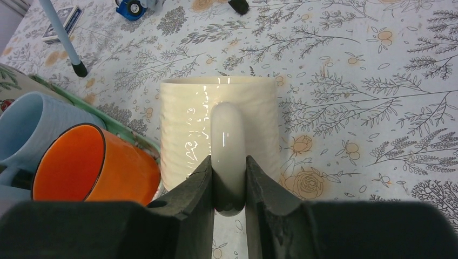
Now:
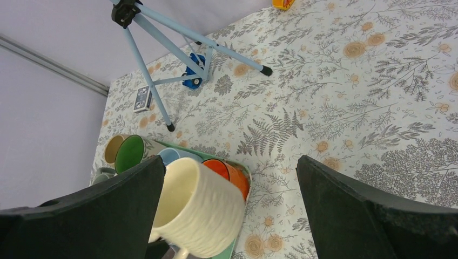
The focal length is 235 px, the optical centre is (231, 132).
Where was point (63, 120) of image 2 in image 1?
out of view
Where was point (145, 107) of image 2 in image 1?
[58, 36]
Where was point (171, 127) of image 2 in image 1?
[80, 70]
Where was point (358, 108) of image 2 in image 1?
[382, 87]
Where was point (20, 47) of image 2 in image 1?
out of view
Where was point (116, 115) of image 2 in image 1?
[24, 43]
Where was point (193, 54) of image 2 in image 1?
out of view
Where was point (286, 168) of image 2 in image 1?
hidden
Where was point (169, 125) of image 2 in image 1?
[75, 67]
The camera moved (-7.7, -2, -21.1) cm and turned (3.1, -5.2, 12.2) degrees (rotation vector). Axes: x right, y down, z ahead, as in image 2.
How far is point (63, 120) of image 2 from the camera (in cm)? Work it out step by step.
Same point in image 1: out of view, so can't triangulate
Estimated depth ≈ 81.7 cm
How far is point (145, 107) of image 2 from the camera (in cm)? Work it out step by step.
Same point in image 1: (58, 36)
Lens distortion: small
Without the rotation = (58, 36) rotated by (-3.1, 5.2, -12.2) degrees = (78, 89)
Disparity in x = 78 − 145 = -67 px
Pixels from centre = 78 − 231 = -153 px
Depth = (focal length × move right − pixels from centre × move ahead) ÷ disparity = (235 × (-7.7) − (-153) × (-21.1)) ÷ (-67) = (-1809.5 − 3228.3) ÷ (-67) = -5037.8 ÷ (-67) = 75.2 cm
